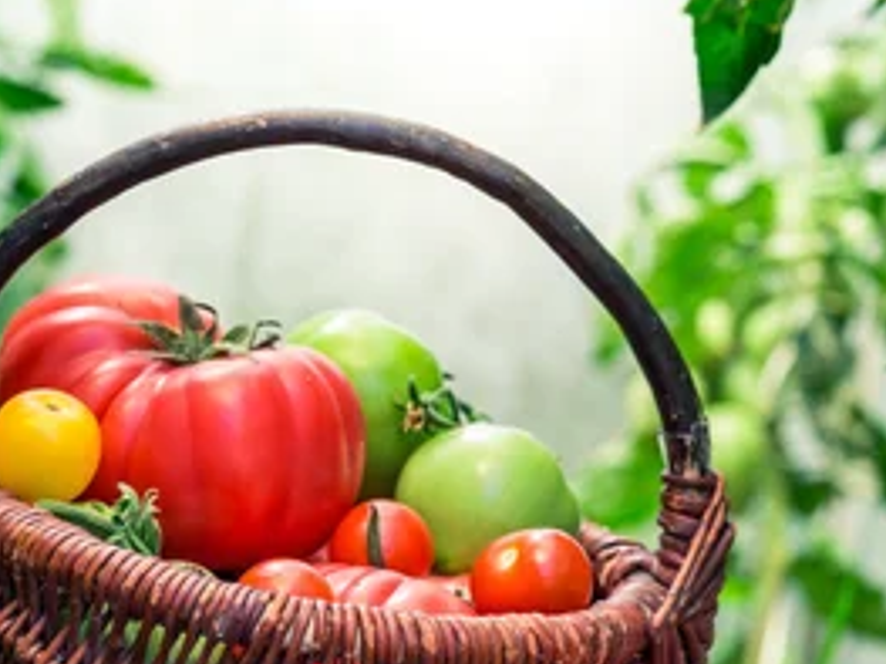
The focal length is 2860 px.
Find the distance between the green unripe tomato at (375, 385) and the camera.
The green unripe tomato at (375, 385) sits about 1.133 meters away.

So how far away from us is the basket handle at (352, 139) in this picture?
Looks like 1.060 meters.

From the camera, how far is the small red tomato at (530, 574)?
Its depth is about 1.016 meters.

